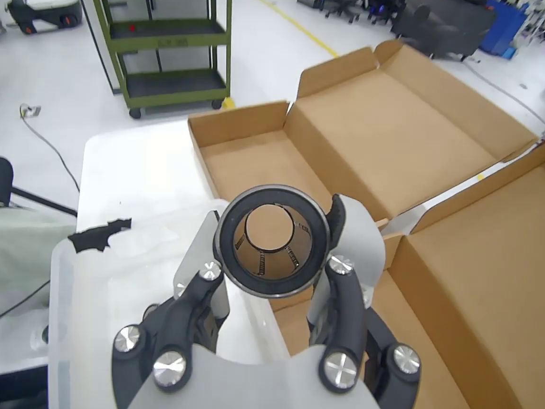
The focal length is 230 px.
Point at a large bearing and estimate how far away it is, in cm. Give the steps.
Pixel: (284, 280)
Edges: (257, 295), (287, 185)
Apparent size = sqrt((287 - 257)^2 + (295 - 185)^2) = 114 px
Real size: about 5.0 cm
Distance from the camera = focal length * real size / apparent size = 230 * 5.0 / 114 = 10.1 cm
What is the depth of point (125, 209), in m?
0.37
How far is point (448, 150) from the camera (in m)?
0.35
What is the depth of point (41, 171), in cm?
108.2
